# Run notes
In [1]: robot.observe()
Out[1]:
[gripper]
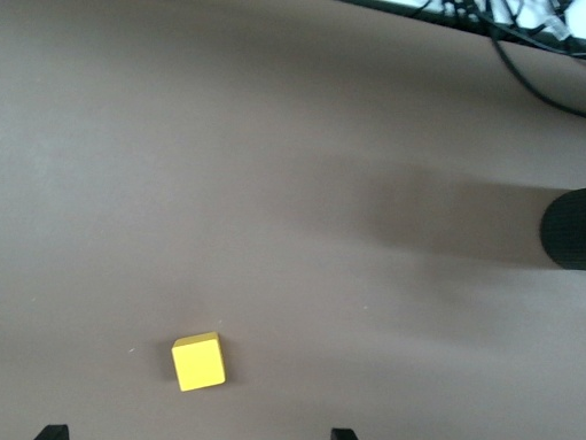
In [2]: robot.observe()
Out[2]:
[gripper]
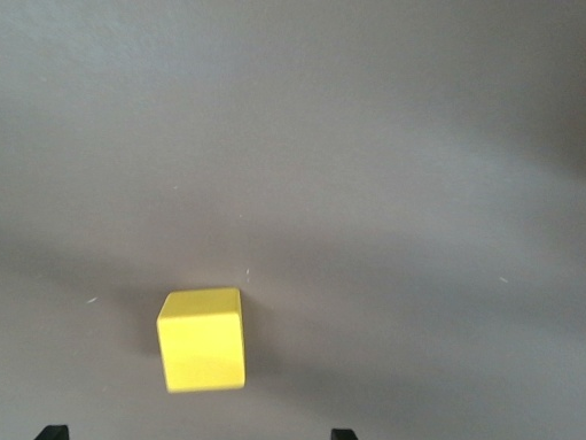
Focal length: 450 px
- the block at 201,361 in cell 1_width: 2 inches
